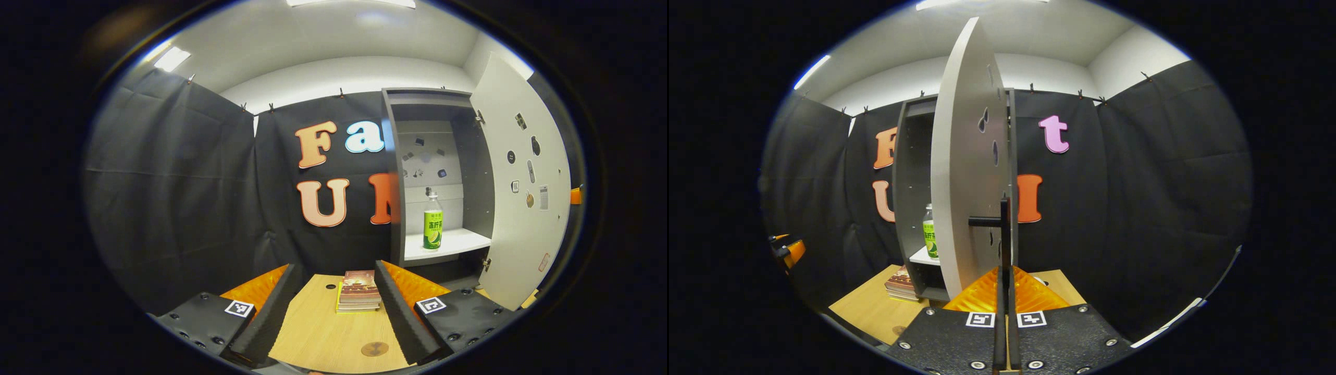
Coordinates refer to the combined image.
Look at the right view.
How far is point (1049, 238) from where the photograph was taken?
100.3 centimetres

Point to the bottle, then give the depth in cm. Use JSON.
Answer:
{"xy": [930, 232], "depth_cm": 47.8}

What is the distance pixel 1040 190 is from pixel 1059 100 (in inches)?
32.57

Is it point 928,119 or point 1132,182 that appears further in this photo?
point 1132,182

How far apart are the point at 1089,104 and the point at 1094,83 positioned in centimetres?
89.5

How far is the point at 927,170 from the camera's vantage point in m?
0.670

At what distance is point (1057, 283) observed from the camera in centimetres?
75.0

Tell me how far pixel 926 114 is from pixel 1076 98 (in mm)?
1228

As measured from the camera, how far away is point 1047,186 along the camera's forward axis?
1.015m

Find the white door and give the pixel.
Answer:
[963,172]

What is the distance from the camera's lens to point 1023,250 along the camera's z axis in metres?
0.993

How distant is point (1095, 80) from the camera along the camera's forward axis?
54.85 inches

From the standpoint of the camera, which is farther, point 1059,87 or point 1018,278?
point 1059,87

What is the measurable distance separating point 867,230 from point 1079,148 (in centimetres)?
170.7

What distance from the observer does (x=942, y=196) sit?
0.129 metres

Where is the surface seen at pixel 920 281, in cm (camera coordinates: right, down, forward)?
(-32.6, 40.8, 51.4)

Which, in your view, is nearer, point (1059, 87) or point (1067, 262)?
point (1067, 262)

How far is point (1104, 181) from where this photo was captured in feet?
3.457

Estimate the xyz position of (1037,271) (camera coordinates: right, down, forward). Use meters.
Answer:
(0.234, 0.615, 0.989)
